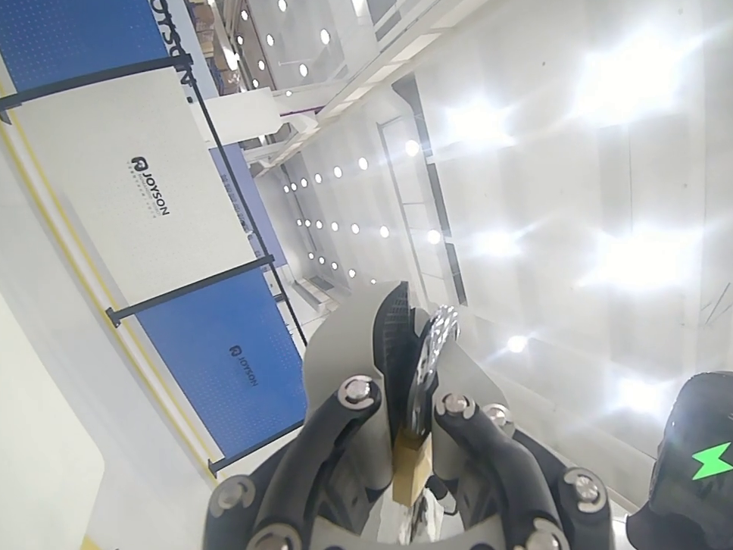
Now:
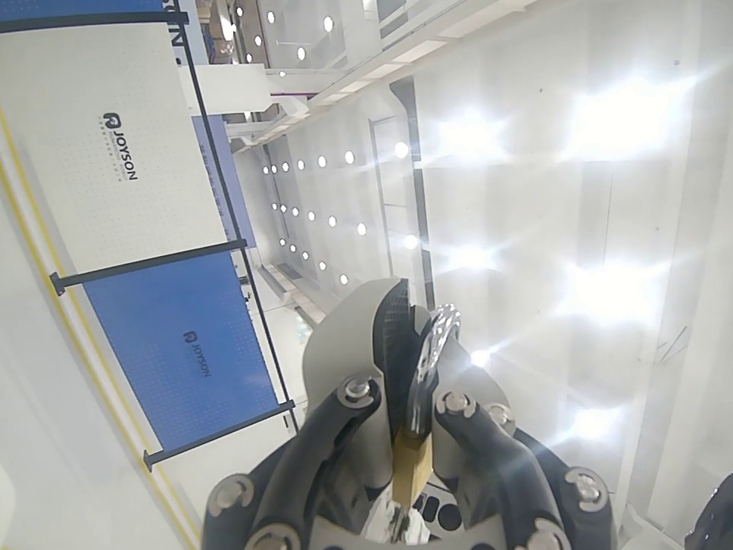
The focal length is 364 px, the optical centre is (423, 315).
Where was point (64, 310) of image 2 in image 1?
[122, 340]
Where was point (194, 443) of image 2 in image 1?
[252, 448]
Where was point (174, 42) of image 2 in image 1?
[183, 82]
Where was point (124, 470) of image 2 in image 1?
[192, 478]
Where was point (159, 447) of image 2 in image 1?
[221, 455]
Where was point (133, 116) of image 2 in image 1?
[157, 157]
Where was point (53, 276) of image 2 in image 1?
[108, 310]
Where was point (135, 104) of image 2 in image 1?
[157, 145]
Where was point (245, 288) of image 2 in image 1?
[281, 305]
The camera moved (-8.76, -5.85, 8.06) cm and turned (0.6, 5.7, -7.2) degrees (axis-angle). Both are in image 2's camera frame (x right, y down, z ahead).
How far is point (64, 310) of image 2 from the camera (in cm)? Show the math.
Same point in image 1: (122, 340)
Lens distortion: too large to triangulate
Depth by eye: about 222.3 cm
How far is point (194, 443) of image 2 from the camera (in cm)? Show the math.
Same point in image 1: (252, 448)
Lens distortion: small
With the camera's turn undone = (252, 448) rotated by (-0.6, -5.7, 7.2) degrees = (188, 434)
Shift in y = 434 - 443 = -9 px, too small to triangulate
Depth by eye: about 295.1 cm
